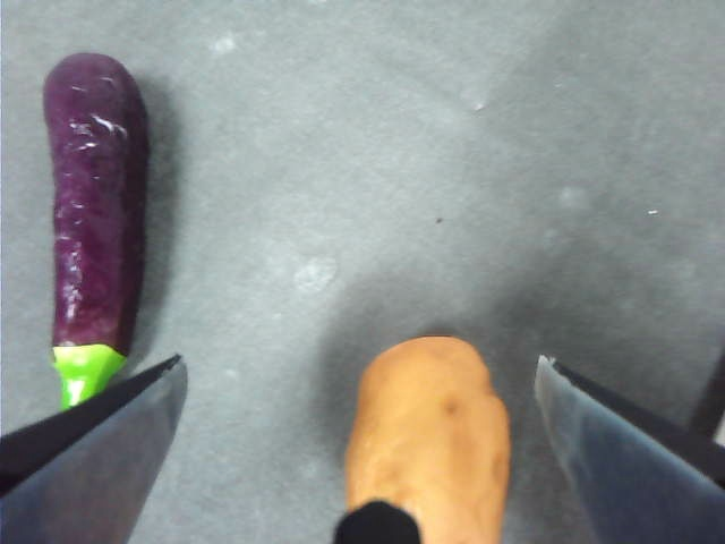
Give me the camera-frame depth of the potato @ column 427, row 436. About 186 mm
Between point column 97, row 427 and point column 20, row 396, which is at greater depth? Point column 20, row 396
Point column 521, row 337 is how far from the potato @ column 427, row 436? About 94 mm
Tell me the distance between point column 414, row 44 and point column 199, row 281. About 196 mm
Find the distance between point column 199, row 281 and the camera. About 250 mm
